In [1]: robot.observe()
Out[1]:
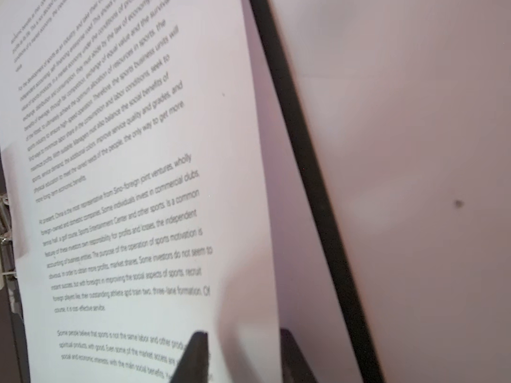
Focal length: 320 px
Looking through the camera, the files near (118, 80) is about 14.2 cm away.
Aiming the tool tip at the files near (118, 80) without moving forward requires 5.1 cm left and 5.6 cm up.
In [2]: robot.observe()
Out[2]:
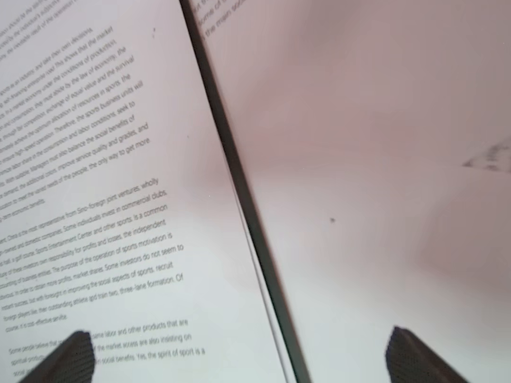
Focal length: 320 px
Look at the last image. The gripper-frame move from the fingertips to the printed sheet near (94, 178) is 7.7 cm left, 0.2 cm up and 9.5 cm forward.
